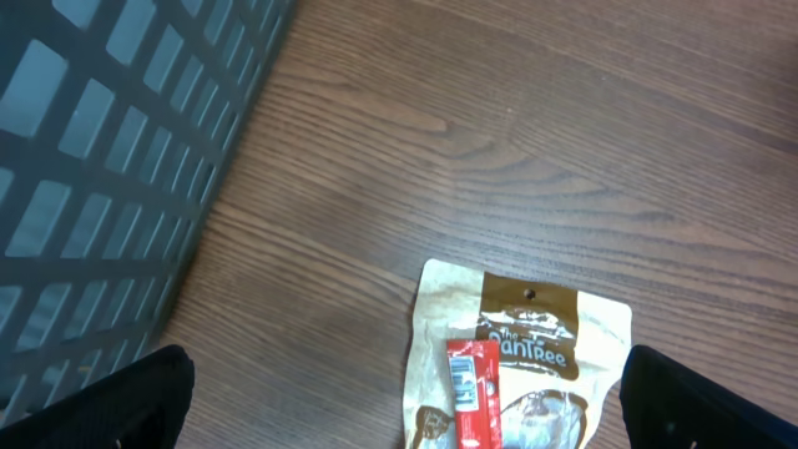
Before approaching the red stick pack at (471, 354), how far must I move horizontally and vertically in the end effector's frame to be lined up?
Right by 1.8 inches; down by 4.6 inches.

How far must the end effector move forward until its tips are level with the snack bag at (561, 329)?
5.8 inches.

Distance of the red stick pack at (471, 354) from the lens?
10.3 inches.

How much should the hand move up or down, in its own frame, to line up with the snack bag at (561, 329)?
Down by 4.5 inches.

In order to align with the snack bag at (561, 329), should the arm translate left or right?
Right.

